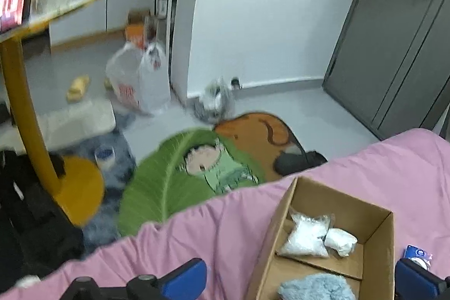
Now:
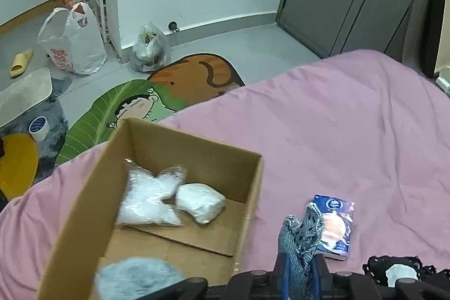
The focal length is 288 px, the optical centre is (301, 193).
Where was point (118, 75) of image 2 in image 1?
[182, 121]
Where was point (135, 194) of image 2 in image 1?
[301, 232]
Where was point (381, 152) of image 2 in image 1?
[441, 212]
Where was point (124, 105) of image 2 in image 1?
[192, 152]
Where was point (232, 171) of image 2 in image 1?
[364, 221]
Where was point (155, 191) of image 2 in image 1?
[317, 231]
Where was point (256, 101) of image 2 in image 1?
[358, 171]
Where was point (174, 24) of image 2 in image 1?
[236, 80]
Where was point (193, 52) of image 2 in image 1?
[252, 109]
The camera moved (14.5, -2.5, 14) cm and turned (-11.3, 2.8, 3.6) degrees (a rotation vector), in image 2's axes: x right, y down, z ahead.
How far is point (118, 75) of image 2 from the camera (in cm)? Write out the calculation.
Same point in image 1: (182, 121)
Lens distortion: too large to triangulate
Depth by eye ≈ 94.0 cm
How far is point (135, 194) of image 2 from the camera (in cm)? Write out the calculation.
Same point in image 1: (301, 232)
Lens distortion: too large to triangulate
Depth by eye ≈ 25.0 cm
